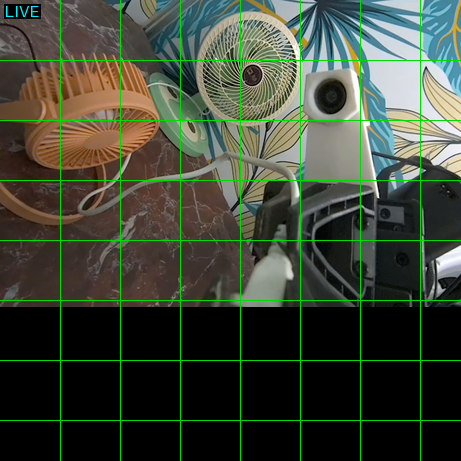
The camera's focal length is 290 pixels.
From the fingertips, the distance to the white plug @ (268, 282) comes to 1 centimetre.
